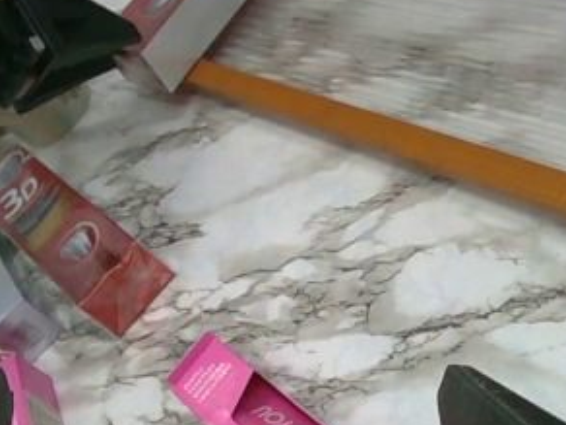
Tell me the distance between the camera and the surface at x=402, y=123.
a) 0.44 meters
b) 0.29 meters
a)
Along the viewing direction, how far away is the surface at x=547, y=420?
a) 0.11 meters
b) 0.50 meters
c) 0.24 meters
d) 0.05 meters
a)
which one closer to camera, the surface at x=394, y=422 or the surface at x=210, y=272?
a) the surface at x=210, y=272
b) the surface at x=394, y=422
b)
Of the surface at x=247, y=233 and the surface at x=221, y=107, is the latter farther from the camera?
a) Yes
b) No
a)
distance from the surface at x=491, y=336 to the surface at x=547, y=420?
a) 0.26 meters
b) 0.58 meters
a)
